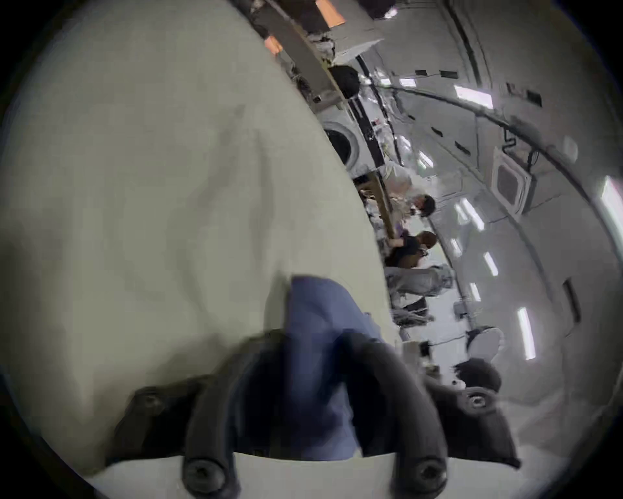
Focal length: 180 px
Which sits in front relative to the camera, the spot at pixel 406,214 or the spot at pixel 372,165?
the spot at pixel 372,165

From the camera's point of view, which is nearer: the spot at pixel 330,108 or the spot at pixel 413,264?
the spot at pixel 330,108

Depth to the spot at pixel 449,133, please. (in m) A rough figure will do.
5.3 m

